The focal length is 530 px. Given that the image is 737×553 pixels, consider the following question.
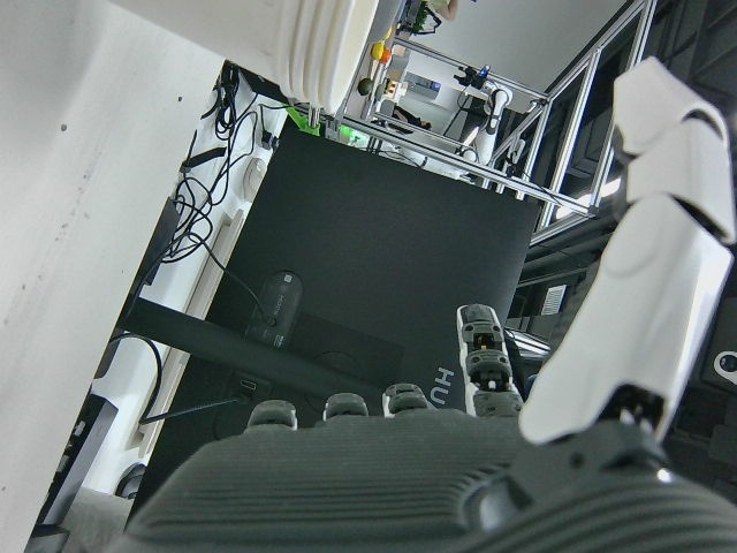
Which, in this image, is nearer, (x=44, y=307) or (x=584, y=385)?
(x=584, y=385)

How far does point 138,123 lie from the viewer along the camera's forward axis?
0.325m

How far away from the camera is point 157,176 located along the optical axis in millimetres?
380

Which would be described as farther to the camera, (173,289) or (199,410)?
(173,289)

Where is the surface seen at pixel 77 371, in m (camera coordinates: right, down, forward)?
(-0.198, 0.062, 0.361)

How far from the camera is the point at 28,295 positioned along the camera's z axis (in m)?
0.273

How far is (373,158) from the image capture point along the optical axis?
628 mm

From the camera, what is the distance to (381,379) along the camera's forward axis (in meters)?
0.570

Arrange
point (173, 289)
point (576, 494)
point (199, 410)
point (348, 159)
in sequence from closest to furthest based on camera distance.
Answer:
point (576, 494)
point (199, 410)
point (348, 159)
point (173, 289)

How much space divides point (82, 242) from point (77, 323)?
2.38 inches

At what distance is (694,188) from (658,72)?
33 millimetres

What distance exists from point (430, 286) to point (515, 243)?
0.108m

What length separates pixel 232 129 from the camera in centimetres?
76.4

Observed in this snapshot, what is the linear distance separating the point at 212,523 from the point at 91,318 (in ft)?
1.068

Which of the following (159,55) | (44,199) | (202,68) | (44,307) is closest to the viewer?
(44,199)

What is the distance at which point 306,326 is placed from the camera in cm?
58.5

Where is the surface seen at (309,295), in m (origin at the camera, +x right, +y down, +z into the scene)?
(-0.068, 0.017, 0.593)

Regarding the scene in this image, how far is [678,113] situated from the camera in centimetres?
9.0

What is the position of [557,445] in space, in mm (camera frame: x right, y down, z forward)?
(26, 23, 74)

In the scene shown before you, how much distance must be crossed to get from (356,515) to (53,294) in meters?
0.285

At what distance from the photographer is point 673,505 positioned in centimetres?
6.1

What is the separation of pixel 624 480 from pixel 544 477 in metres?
0.010

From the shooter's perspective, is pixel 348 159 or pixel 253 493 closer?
pixel 253 493
